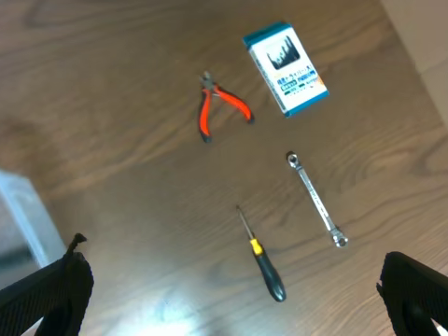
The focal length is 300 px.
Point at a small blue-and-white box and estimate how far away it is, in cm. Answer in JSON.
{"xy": [274, 46], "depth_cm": 47.3}
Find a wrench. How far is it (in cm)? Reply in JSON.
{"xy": [341, 241], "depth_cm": 47.4}
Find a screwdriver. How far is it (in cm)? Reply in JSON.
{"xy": [272, 279], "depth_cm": 44.3}
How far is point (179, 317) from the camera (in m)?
0.432
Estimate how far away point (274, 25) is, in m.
0.497
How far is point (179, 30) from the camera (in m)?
0.474
